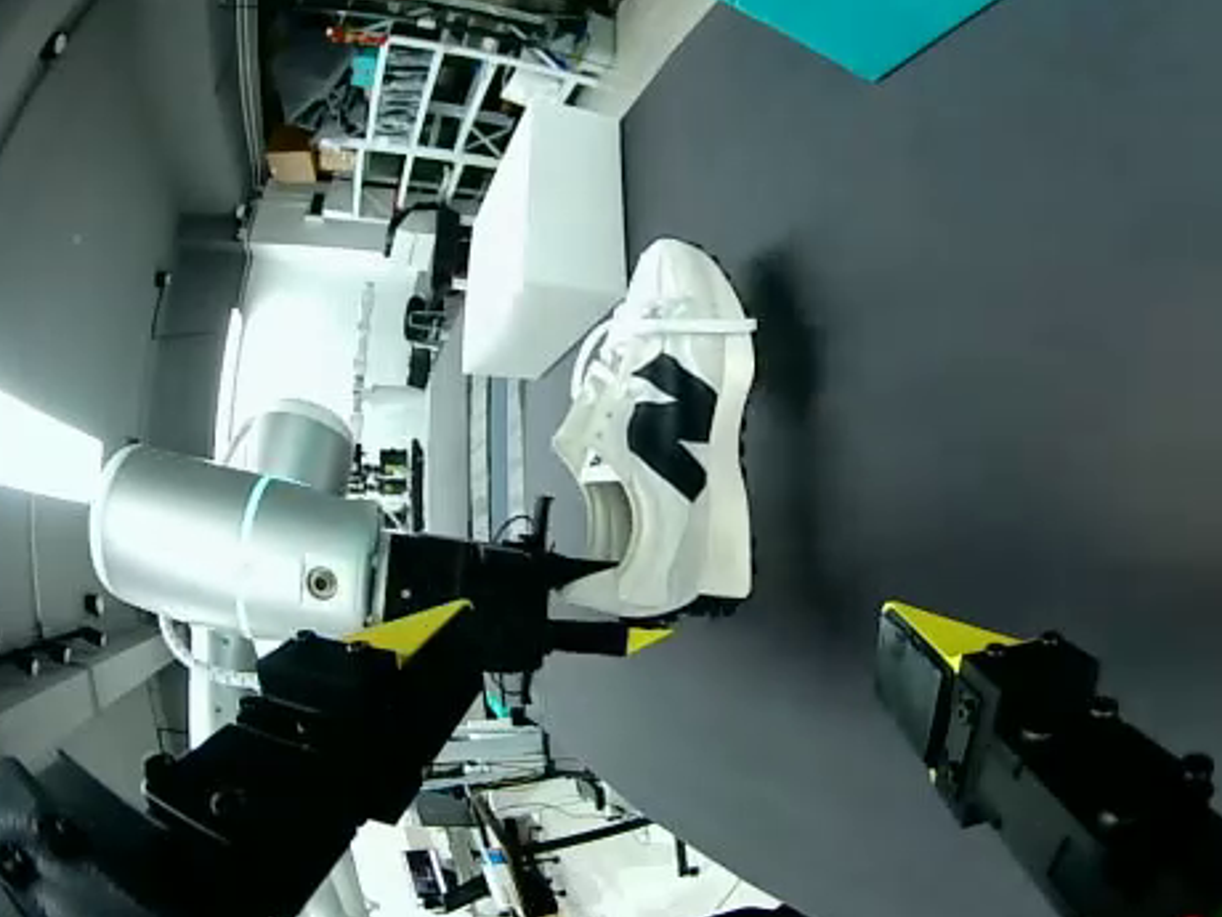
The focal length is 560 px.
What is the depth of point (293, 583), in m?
0.23
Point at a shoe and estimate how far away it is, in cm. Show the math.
Location: (660, 381)
Endpoints: (562, 427), (740, 431)
Span in pixels = √((740 − 562)² + (431 − 427)²) = 178 px
Actual span ≈ 12.6 cm
Depth = focal length × actual span / span in pixels = 560 × 12.6 / 178 = 39.6 cm
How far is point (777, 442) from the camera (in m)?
0.45
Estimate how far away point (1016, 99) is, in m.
0.26
